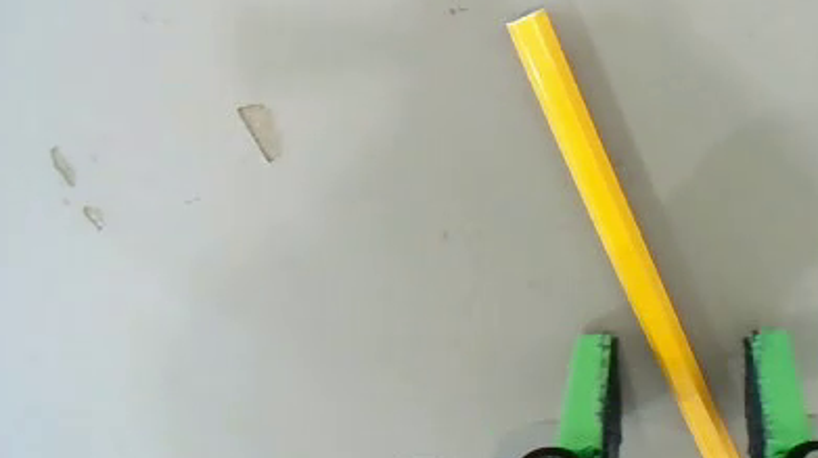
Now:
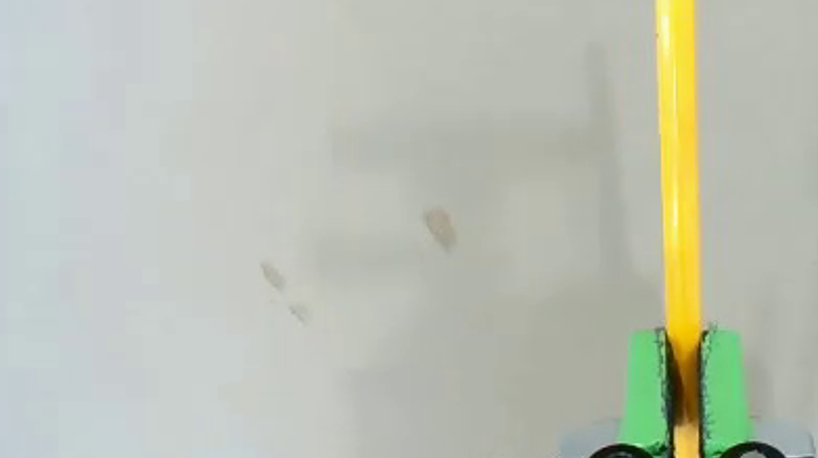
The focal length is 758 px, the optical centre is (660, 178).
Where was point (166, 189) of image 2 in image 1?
out of view
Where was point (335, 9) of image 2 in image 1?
out of view
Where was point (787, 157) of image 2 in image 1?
[797, 95]
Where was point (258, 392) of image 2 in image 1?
[57, 311]
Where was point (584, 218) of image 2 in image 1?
[469, 143]
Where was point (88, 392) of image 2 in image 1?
out of view
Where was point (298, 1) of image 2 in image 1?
out of view
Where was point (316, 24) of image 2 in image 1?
out of view
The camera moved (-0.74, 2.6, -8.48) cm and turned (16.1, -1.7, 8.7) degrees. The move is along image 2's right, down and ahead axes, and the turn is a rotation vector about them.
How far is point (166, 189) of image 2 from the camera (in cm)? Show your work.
Match in image 1: out of view, so can't triangulate
Depth ≈ 21.3 cm
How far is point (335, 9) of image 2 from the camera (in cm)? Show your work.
Match in image 1: out of view, so can't triangulate
Depth ≈ 21.4 cm
